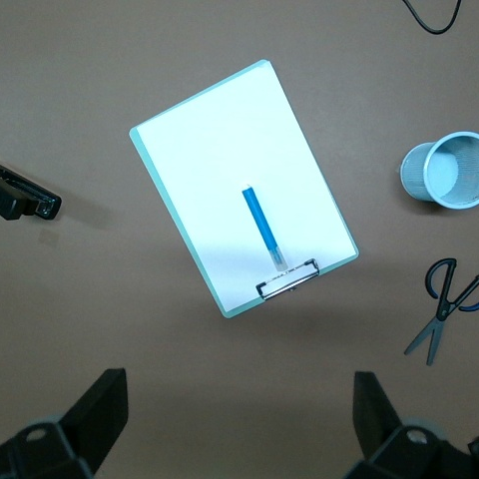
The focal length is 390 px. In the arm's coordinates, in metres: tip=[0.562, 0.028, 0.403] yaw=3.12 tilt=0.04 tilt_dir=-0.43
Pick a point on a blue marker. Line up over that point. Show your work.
Blue marker: at (279, 261)
Going straight down, the gripper lands at: (270, 254)
Offset right in the picture ≈ 0.013 m
Offset up in the picture ≈ -0.010 m
Picture right, in the arm's axes = (cos(yaw), sin(yaw)) = (cos(3.12), sin(3.12)) = (-1.000, 0.022)
Picture up, in the arm's axes = (-sin(yaw), cos(yaw)) = (-0.022, -1.000)
Move = offset right · picture right + offset up · picture up = 0.013 · (-1.000, 0.022) + (-0.010) · (-0.022, -1.000) = (-0.013, 0.010) m
Goal = tip + move = (0.562, 0.028) + (-0.013, 0.010) = (0.549, 0.038) m
Length of the move = √((-0.013)² + 0.010²) = 0.016 m
Lined up already (within 0.02 m)? 0.016 < 0.02, so yes
